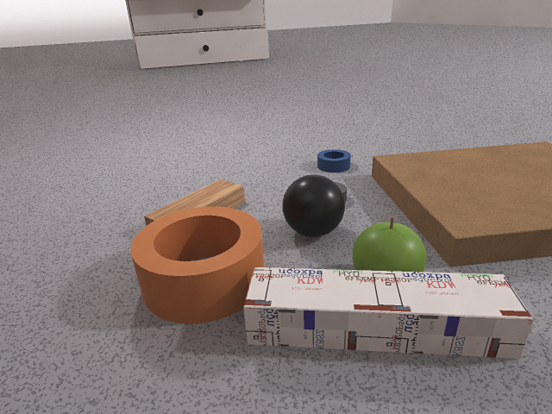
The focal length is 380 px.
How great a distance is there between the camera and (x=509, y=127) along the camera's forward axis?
0.734m

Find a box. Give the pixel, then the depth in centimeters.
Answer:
[475, 199], 40.8 centimeters

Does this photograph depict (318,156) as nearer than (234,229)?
No

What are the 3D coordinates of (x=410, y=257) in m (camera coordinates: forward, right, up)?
(0.302, 0.106, -0.040)

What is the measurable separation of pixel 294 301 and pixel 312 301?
0.013 meters

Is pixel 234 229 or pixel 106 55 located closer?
pixel 234 229

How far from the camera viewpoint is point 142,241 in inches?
13.10

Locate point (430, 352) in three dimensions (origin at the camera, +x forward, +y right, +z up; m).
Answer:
(0.270, 0.109, -0.102)

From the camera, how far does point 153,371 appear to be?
27.0 centimetres

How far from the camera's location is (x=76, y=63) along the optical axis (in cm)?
216.6

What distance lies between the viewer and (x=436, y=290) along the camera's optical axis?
275 millimetres

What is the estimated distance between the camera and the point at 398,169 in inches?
19.34

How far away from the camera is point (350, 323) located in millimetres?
266

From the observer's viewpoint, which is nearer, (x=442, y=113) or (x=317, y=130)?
(x=317, y=130)

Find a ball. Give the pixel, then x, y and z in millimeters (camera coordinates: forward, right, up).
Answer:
(313, 205), at (377, 37, 1)

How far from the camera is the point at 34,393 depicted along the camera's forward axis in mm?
258

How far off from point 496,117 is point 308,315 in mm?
734

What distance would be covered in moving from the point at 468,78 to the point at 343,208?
3.465 feet

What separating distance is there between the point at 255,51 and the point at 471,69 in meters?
0.954
